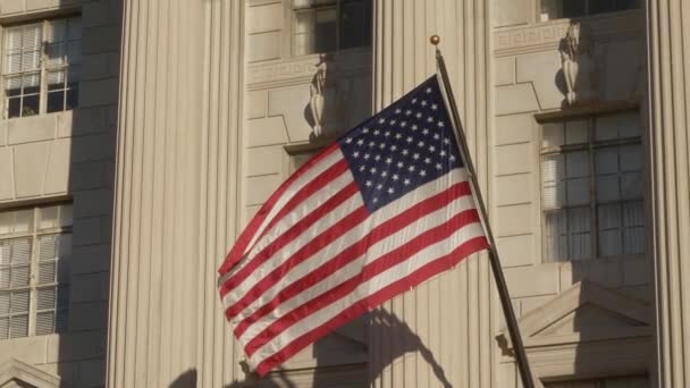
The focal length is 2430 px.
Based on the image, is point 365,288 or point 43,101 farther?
point 43,101

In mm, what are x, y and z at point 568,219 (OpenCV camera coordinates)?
(2788, 319, 30344)

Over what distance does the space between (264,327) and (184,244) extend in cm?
410

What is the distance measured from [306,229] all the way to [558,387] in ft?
13.1

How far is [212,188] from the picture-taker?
31922mm

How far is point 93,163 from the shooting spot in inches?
1319

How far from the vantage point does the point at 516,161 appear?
99.9ft

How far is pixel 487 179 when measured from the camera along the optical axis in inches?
1190

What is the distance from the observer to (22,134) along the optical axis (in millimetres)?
34031

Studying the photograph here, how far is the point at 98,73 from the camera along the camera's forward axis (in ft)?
112

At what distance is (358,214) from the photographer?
27.5 m

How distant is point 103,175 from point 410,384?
633 centimetres

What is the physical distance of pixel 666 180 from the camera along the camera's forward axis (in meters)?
28.6

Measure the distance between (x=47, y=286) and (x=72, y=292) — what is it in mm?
617

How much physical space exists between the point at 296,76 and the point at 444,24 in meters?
2.44

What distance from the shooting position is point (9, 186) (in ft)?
111

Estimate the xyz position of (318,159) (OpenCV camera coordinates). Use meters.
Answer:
(-0.31, -0.40, 27.88)

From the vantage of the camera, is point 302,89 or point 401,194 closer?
point 401,194

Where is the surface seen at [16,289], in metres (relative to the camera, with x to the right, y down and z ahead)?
(-4.54, 1.32, 33.53)

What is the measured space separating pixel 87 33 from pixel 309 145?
4284mm
